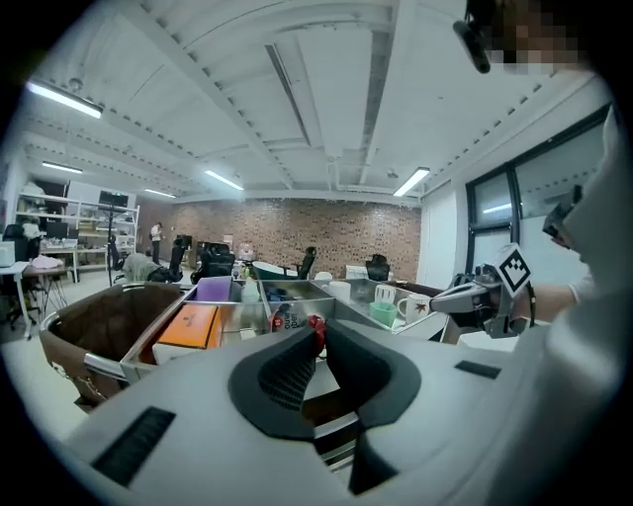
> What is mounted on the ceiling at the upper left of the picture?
A light fixture
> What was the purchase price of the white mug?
The photo cannot show that.
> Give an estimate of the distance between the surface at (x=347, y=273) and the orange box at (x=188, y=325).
319 cm
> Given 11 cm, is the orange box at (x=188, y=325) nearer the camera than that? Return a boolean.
false
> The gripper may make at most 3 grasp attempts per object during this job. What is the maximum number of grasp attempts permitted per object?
3 attempts
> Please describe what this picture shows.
A wide-angle view from a gripper shows its dark jaws in front of bins holding assorted items, inside a bright room with a brick wall at the back.
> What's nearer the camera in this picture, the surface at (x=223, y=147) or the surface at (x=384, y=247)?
the surface at (x=223, y=147)
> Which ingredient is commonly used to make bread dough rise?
Yeast
